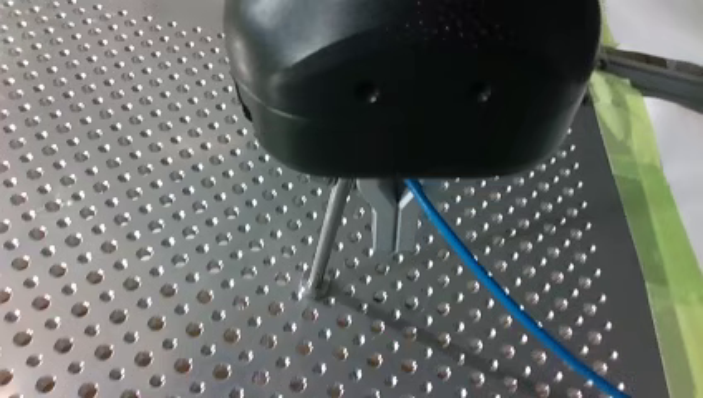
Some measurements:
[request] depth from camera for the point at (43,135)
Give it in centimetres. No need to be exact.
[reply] 33
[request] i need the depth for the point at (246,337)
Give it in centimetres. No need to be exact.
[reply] 28
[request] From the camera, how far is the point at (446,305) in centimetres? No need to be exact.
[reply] 31
